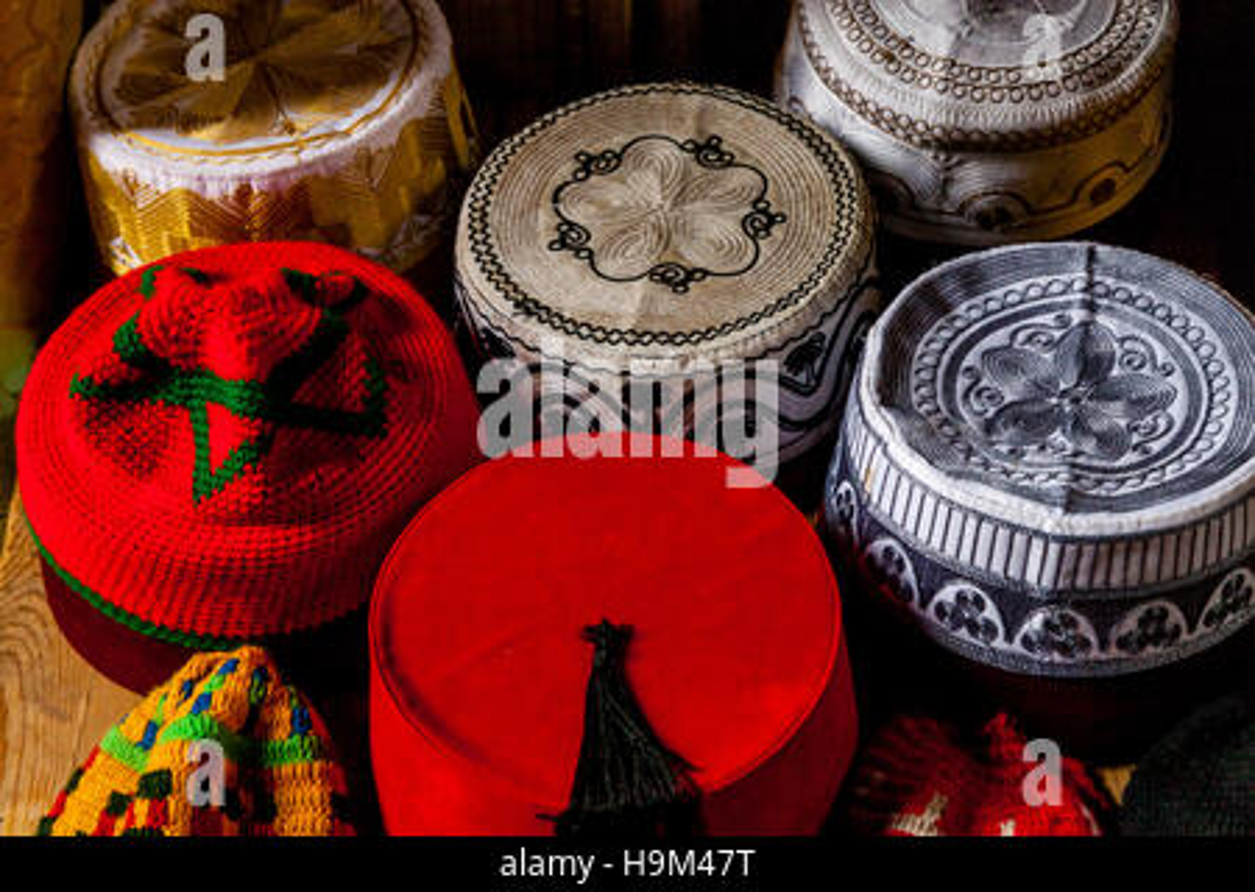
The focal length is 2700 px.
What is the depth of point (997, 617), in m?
0.994
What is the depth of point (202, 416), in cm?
99.8
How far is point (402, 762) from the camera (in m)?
0.956
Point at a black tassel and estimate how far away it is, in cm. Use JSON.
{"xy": [623, 759], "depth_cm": 92.6}
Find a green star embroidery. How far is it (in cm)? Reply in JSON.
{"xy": [244, 391], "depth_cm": 98.6}
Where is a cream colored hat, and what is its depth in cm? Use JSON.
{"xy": [676, 246], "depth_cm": 109.9}
